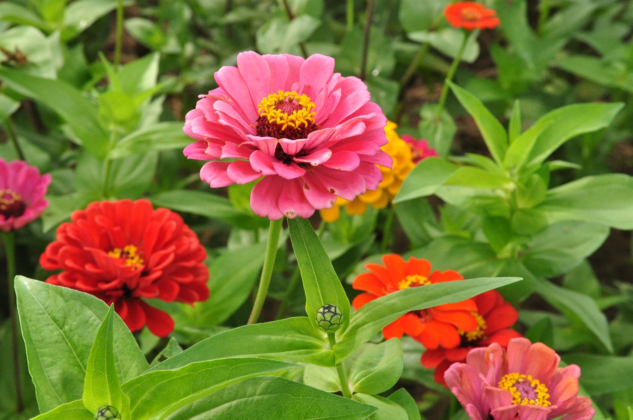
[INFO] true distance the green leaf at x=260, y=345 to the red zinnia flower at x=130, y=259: 0.120 m
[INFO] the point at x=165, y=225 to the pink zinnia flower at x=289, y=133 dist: 0.103 m
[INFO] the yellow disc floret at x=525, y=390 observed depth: 0.386 m
